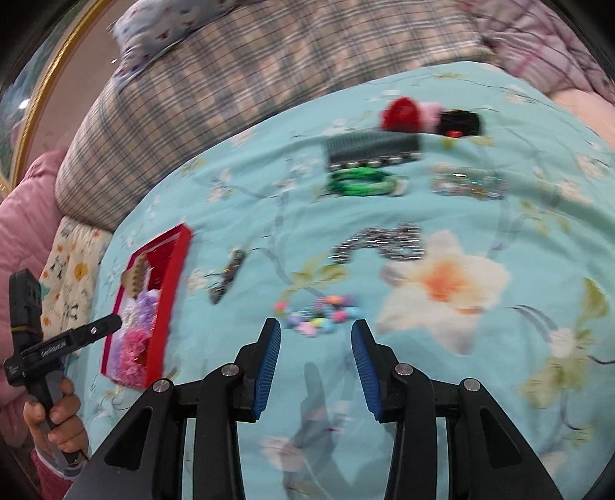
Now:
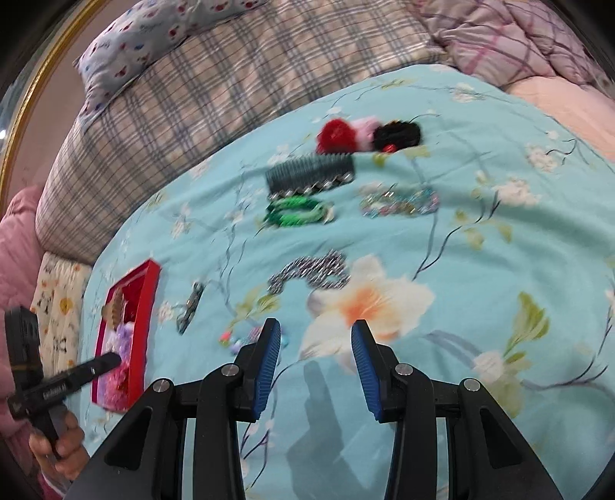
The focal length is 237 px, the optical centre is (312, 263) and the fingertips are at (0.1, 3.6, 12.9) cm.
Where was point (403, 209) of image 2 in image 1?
[474, 191]
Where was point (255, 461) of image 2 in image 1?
[314, 452]
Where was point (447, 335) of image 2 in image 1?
[532, 309]
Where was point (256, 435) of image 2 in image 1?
[324, 420]
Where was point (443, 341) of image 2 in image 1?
[530, 314]
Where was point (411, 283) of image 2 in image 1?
[489, 261]
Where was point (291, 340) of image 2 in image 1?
[365, 312]
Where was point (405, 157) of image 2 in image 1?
[473, 143]
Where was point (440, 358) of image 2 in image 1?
[525, 330]
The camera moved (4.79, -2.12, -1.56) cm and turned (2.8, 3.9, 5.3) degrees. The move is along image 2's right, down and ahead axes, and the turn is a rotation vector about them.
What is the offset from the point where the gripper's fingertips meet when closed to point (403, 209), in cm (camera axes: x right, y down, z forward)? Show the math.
Same point in image 1: (474, 191)
Lens distortion: too large to triangulate
Depth: about 20.4 cm
Right of the camera: about 8.5 cm
Down from the camera: about -5.0 cm
Offset = (right, down, depth) - fingertips = (8.5, -5.0, 20.4) - (0.1, 3.6, 12.9) = (8.4, -8.6, 7.5) cm
Is that point where the fingertips would close? no
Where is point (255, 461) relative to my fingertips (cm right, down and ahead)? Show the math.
Same point in image 1: (314, 452)
Lens distortion: too large to triangulate
Depth: about 12.5 cm
Right of the camera: about -4.2 cm
Down from the camera: about 14.6 cm
Offset = (right, down, depth) - fingertips = (-4.2, 14.6, 12.5) - (0.1, 3.6, 12.9) = (-4.3, 11.0, -0.4) cm
Is that point where the fingertips would close? no
